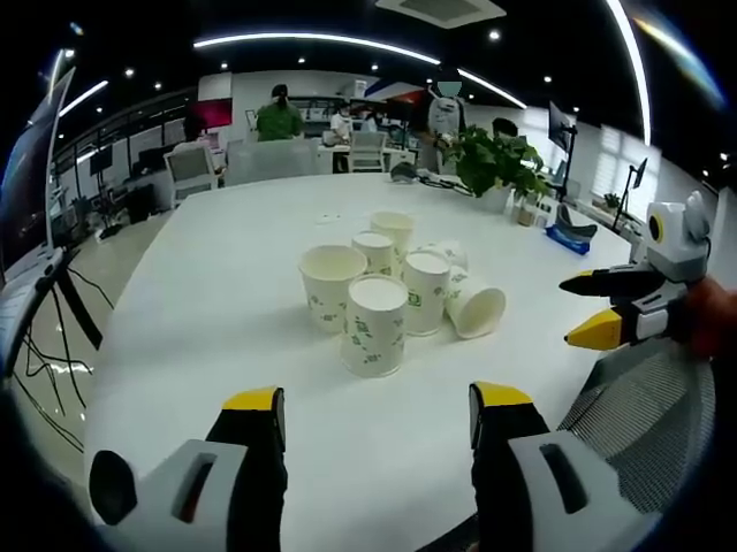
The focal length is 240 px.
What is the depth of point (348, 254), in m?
0.275
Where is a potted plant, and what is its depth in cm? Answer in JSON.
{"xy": [495, 166], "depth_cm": 69.0}
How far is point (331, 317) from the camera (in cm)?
26.2
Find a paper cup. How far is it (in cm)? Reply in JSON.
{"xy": [328, 267], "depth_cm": 26.2}
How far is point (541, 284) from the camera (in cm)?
40.9
